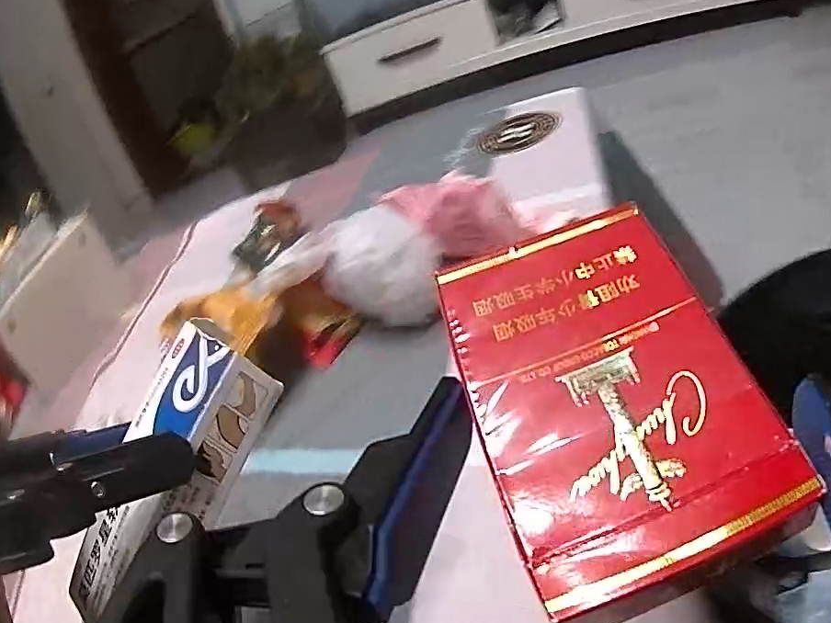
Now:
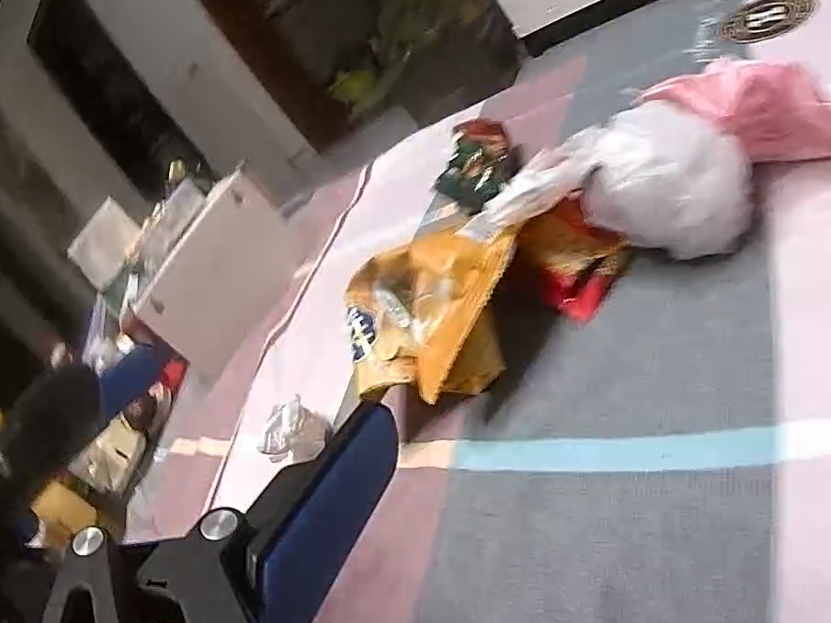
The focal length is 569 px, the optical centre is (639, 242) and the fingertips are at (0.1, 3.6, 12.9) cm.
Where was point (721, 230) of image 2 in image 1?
[417, 307]
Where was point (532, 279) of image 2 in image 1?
[294, 334]
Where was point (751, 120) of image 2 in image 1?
[454, 224]
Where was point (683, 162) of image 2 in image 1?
[388, 253]
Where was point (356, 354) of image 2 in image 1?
[160, 381]
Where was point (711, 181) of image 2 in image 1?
[408, 269]
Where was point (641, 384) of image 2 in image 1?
[353, 417]
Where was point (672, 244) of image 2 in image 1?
[382, 315]
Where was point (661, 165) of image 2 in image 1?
[373, 254]
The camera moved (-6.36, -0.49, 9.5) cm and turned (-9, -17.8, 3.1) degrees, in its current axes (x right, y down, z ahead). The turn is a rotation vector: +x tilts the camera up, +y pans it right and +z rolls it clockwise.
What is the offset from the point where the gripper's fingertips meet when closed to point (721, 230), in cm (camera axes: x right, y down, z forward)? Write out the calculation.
In image 1: (417, 307)
Lens distortion: too large to triangulate
Estimated depth ≈ 25.1 cm
Right of the camera = (x - centre x) · depth / focal length = (721 - 639) · 25.1 / 569 = 3.6 cm
Down from the camera = (y - centre y) · depth / focal length = (230 - 242) · 25.1 / 569 = -0.5 cm
From the fingertips = (right, down, depth) - fingertips = (3.6, -0.5, 25.1) - (0.1, 3.6, 12.9) = (3.5, -4.1, 12.2) cm
Would closing now pinch that exact spot? no
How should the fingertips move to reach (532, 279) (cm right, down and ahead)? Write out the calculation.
In image 1: (294, 334)
Lens distortion: too large to triangulate
Estimated depth ≈ 29.7 cm
Right of the camera = (x - centre x) · depth / focal length = (532 - 639) · 29.7 / 569 = -5.6 cm
Down from the camera = (y - centre y) · depth / focal length = (279 - 242) · 29.7 / 569 = 1.9 cm
From the fingertips = (right, down, depth) - fingertips = (-5.6, 1.9, 29.7) - (0.1, 3.6, 12.9) = (-5.7, -1.7, 16.8) cm
Would closing now pinch that exact spot? no
